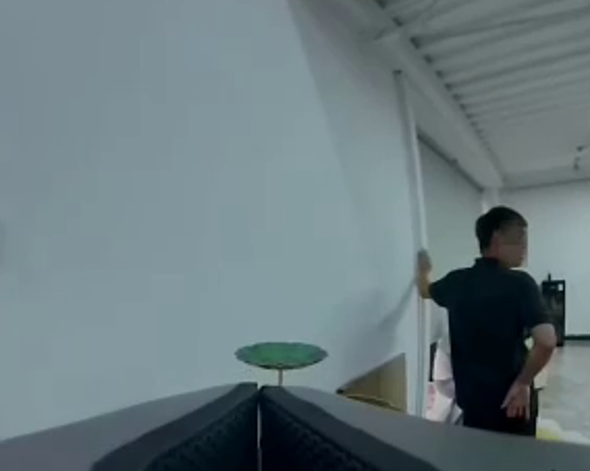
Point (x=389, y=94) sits 1769 millimeters from the camera.
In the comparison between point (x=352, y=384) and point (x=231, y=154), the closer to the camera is point (x=231, y=154).
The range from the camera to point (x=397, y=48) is 1724 millimeters.
